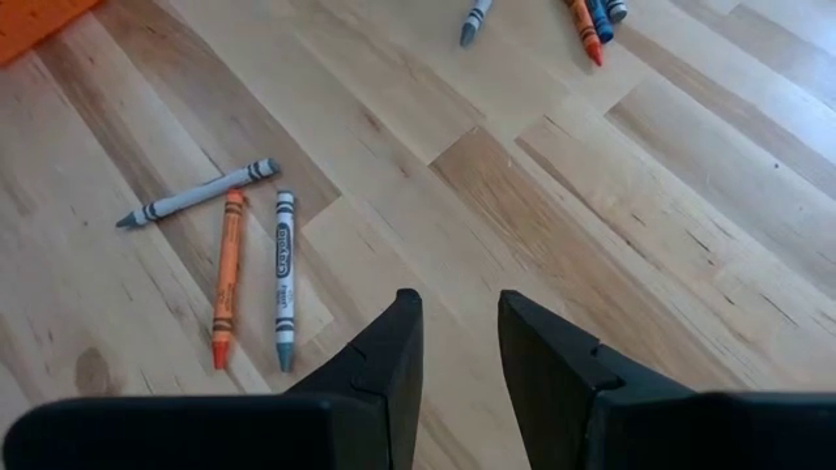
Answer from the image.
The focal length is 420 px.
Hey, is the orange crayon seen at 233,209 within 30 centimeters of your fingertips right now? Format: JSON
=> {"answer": true}
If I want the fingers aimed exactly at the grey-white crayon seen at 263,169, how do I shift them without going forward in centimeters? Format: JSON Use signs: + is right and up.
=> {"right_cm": -10, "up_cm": 1}
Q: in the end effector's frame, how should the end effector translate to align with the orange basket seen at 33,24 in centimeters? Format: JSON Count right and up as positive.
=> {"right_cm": -26, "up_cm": 9}
